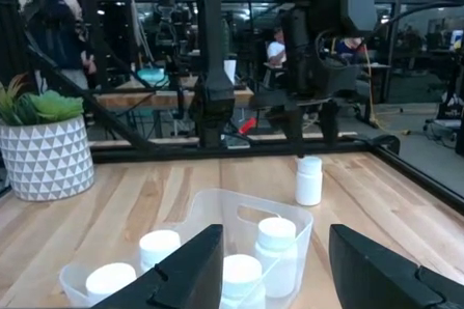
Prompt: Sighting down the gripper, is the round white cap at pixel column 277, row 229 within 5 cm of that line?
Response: no

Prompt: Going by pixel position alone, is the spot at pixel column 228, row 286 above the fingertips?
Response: no

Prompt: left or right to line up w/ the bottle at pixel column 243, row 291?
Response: left

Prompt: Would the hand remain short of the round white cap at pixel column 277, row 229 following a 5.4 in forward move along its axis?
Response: yes

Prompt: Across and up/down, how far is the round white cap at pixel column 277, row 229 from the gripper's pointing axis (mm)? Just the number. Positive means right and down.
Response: 13, 93

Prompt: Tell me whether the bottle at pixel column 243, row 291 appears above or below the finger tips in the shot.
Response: below

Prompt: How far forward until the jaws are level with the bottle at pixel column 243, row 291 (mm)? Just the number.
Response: 112

